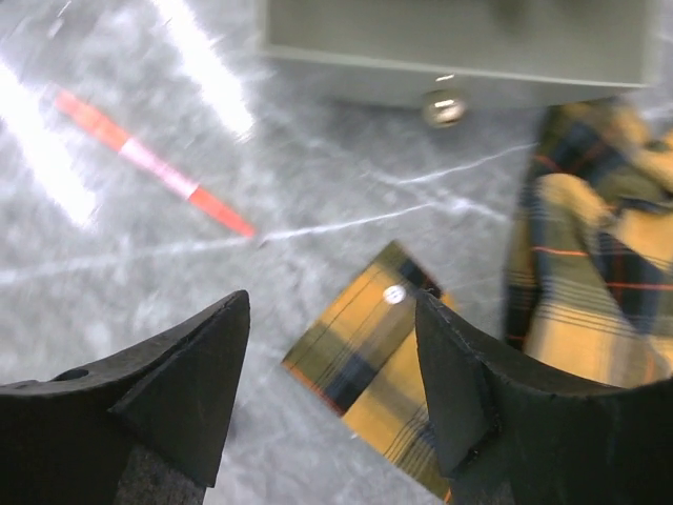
Question: Quick one: depth of pixel [465, 21]? Roughly is fine.
Answer: Pixel [465, 21] sits 30 cm from the camera.

Question: distance camera pixel [615, 233]
Roughly is fine.
Answer: Pixel [615, 233] appears at a camera distance of 30 cm.

Question: does pixel [310, 483] exceed 23 cm in distance from the camera
Answer: yes

Question: What's the distance to pixel [37, 356] from the camera position? Roughly is fine.
Answer: The estimated depth of pixel [37, 356] from the camera is 25 cm.

Question: What distance separates pixel [100, 88] from the camera? Roughly is fine.
Answer: From the lens, pixel [100, 88] is about 25 cm away.

